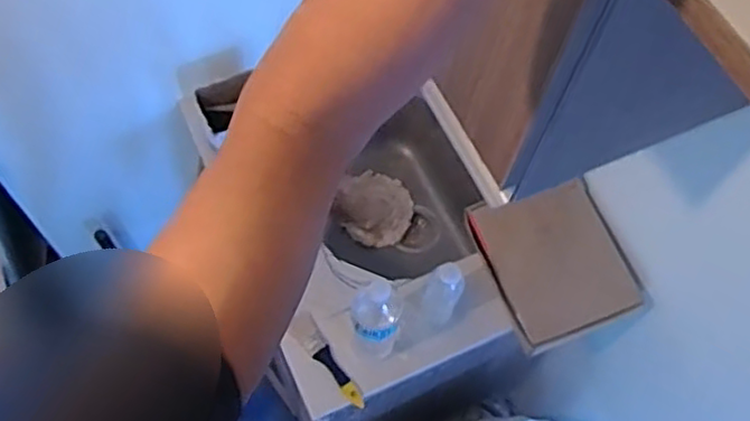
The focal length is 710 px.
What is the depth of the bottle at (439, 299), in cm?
115.7
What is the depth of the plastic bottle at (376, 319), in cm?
108.6
